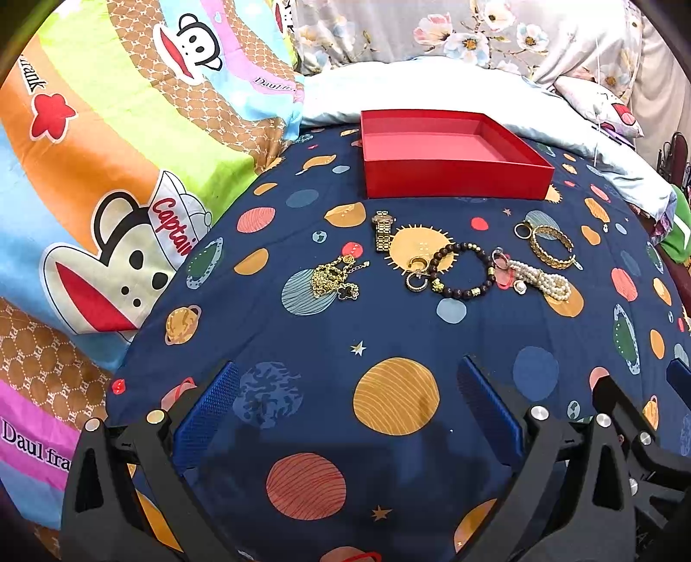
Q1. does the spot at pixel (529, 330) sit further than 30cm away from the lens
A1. no

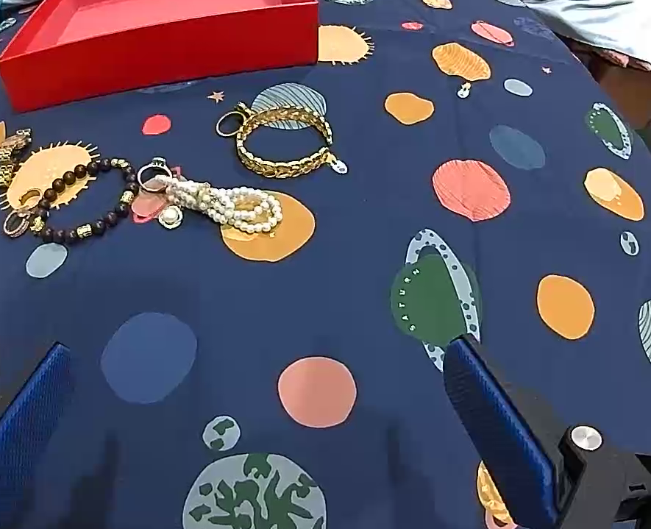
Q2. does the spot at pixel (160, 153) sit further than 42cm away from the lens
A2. no

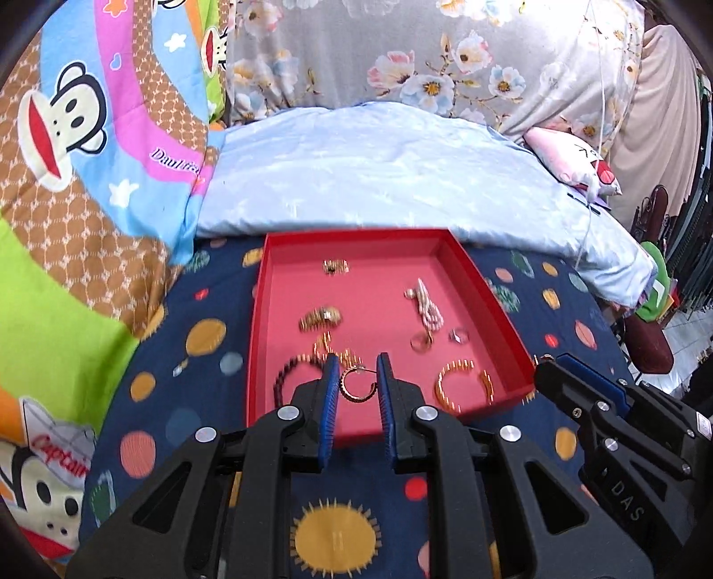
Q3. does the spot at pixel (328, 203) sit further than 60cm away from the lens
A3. no

